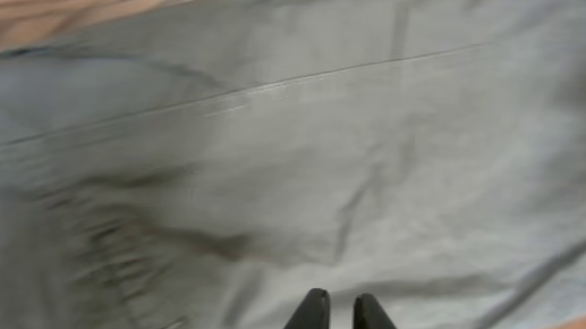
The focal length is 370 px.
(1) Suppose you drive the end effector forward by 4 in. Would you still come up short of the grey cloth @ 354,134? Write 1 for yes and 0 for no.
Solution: 1
